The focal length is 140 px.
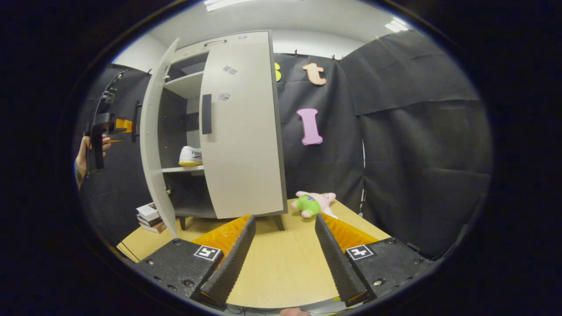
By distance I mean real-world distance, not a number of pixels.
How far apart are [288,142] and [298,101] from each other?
0.375 metres

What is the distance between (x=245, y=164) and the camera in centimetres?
45.2

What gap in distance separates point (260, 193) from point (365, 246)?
1.460 feet

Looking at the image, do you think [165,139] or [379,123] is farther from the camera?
[379,123]

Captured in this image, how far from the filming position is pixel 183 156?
409mm

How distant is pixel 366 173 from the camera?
1045 mm

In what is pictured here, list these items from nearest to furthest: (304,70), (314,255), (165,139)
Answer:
(314,255) < (165,139) < (304,70)

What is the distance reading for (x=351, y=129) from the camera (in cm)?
101.7

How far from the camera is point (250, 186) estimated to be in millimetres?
468

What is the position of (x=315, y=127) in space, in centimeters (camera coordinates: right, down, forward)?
(25.0, -28.6, 100.1)

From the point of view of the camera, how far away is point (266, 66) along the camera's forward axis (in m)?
0.421

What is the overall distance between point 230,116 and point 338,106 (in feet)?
3.050

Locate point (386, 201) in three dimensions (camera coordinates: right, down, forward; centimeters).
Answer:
(80.4, 34.5, 81.8)

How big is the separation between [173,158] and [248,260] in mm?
589

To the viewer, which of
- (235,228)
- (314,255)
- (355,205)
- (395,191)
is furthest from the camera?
(355,205)

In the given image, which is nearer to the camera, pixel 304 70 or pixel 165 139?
pixel 165 139

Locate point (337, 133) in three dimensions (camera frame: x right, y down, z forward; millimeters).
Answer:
(439, -255, 1030)

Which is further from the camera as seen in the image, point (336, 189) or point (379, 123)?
point (336, 189)

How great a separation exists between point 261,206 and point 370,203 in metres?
1.026

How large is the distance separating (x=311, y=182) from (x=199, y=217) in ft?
2.703

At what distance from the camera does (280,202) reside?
20.39 inches

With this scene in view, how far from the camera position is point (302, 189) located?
3.426ft

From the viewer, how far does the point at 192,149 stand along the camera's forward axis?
0.435m
